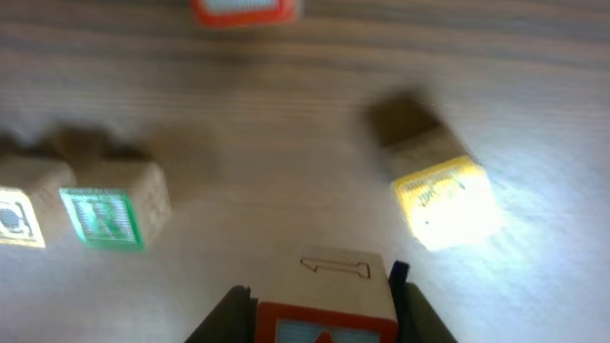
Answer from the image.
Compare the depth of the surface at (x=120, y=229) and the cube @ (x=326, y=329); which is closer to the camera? The closer one is the cube @ (x=326, y=329).
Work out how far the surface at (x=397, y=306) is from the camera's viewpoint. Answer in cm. It's about 7.7 cm away.
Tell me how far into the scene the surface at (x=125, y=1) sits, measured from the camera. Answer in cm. Somewhere near 14.7 cm.
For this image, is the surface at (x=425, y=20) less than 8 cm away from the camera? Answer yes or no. no
